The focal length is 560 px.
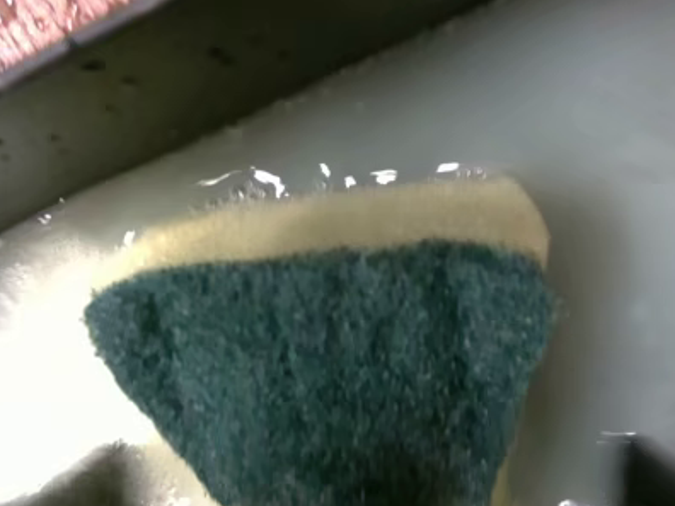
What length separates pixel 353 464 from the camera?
0.222ft

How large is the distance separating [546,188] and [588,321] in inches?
0.91

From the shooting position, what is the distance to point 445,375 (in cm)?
6.6

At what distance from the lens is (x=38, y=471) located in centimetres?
9.9

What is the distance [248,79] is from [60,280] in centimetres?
4.7

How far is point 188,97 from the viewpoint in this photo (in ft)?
0.211

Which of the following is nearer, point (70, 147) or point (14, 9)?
point (70, 147)

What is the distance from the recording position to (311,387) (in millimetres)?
68

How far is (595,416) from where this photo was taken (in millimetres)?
90

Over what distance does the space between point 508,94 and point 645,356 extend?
48 millimetres

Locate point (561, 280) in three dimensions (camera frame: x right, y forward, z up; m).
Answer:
(0.035, 0.085, -0.004)

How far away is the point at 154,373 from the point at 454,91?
5.6 cm

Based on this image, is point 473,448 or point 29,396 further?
point 29,396

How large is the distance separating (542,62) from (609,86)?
0.41 inches

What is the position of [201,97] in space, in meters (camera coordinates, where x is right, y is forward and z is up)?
(-0.016, 0.066, 0.018)

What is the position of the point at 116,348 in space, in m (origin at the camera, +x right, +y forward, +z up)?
(-0.027, 0.070, -0.012)

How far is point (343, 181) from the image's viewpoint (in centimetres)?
8.3

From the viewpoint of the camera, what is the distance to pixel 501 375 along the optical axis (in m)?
0.066

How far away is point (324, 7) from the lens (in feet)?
0.189

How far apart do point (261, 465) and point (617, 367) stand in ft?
0.194
